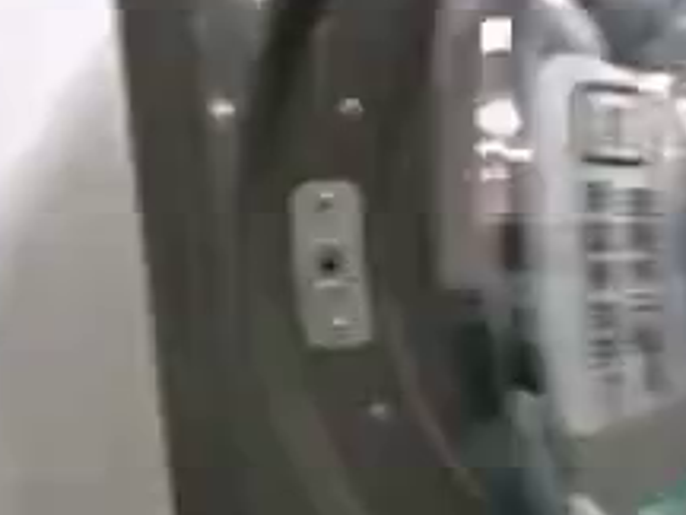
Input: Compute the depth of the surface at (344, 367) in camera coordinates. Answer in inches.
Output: Seen from the camera, the surface at (344, 367) lies at a depth of 21.5 inches.
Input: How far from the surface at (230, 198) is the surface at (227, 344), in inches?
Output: The vector from the surface at (227, 344) to the surface at (230, 198) has a length of 2.9 inches.
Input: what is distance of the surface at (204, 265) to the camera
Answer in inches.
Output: From where the picture was taken, the surface at (204, 265) is about 21.3 inches away.
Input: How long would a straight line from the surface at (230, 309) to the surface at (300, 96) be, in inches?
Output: The surface at (300, 96) lies at a distance from the surface at (230, 309) of about 4.5 inches.
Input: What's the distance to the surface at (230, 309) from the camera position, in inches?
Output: The surface at (230, 309) is at a depth of 21.2 inches.
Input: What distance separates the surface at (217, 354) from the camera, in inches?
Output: From the viewpoint of this photo, the surface at (217, 354) is 21.3 inches away.
